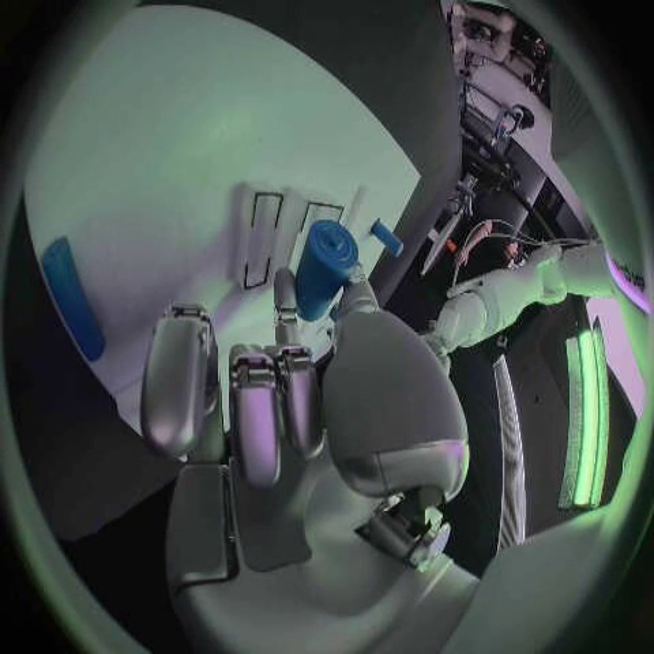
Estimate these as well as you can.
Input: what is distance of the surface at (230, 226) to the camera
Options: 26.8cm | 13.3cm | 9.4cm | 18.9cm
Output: 9.4cm
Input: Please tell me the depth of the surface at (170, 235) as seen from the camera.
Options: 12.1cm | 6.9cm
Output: 6.9cm
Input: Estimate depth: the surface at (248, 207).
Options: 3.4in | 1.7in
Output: 3.4in
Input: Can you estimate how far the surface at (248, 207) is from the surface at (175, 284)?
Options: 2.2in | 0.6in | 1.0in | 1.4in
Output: 2.2in
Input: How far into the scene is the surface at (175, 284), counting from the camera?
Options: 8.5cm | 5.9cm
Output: 8.5cm
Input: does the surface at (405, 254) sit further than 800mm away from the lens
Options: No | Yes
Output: No
